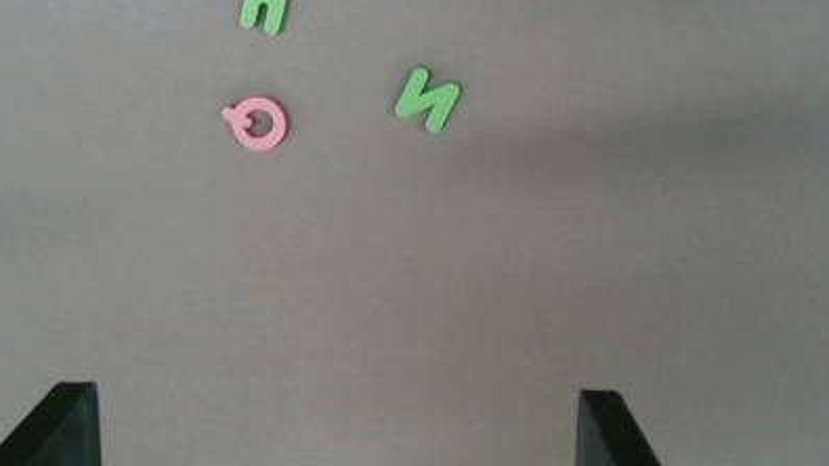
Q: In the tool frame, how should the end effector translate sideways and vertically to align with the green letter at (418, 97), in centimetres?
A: It's 2.6 centimetres right and 4.9 centimetres up.
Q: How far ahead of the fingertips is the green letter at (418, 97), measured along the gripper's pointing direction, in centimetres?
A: 32.4 centimetres from the fingertips.
